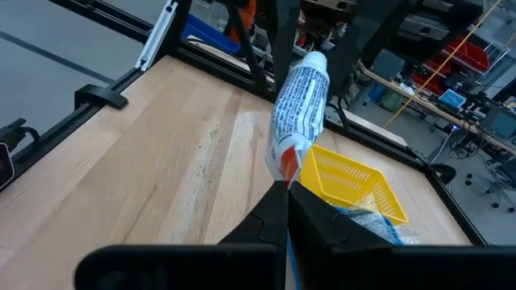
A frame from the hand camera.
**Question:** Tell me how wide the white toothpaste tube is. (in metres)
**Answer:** 0.023m.

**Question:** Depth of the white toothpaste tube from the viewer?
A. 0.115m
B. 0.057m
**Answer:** A.

